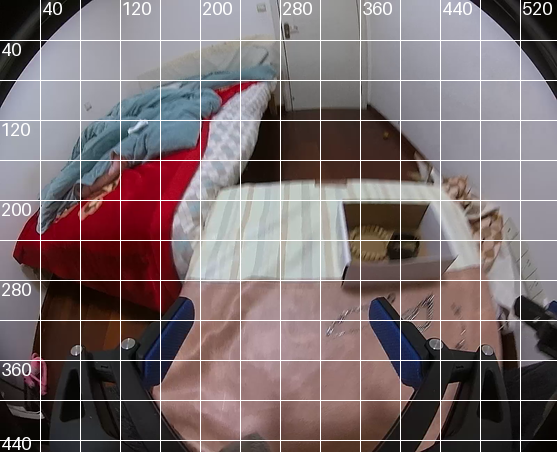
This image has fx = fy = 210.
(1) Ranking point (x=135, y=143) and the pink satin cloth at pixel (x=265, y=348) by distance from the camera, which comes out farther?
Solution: Point (x=135, y=143).
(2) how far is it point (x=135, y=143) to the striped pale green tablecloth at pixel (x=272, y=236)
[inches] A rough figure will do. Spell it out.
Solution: Twenty-five inches.
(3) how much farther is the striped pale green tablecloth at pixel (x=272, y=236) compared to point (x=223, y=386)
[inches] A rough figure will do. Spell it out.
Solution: Six inches.
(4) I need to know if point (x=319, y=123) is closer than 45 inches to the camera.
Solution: No.
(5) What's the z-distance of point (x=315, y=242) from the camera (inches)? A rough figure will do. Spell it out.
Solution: Fourteen inches.
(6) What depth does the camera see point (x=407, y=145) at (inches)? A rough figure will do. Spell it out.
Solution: Fifty-three inches.
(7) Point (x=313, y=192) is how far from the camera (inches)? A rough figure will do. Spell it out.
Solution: Eighteen inches.
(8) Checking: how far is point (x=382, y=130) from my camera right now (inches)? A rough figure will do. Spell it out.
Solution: Sixty-two inches.
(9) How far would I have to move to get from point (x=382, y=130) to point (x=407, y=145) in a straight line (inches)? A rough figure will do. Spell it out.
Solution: Fourteen inches.
